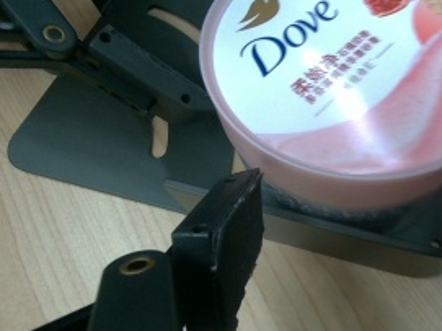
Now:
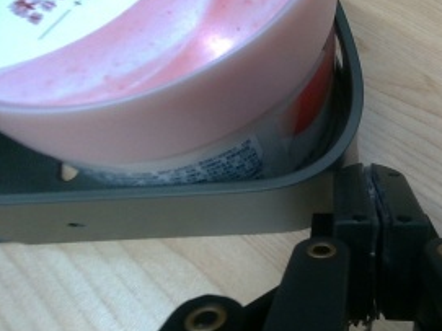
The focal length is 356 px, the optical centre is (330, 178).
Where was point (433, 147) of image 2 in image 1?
out of view
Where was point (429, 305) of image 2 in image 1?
on the gripper
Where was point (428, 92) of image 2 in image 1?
out of view
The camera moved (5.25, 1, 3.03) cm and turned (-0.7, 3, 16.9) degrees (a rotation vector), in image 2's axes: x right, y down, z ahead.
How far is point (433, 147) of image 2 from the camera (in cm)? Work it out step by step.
Same point in image 1: out of view, so can't triangulate
Estimated depth: about 13.5 cm
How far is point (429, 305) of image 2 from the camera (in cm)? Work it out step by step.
Same point in image 1: it moves with the camera, so can't triangulate
Estimated depth: about 7.2 cm
